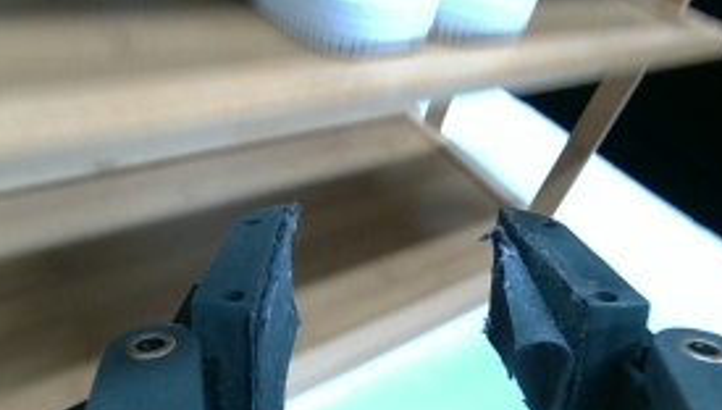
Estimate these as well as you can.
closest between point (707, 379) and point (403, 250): point (707, 379)
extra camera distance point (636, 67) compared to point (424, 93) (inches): 3
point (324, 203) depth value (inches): 17
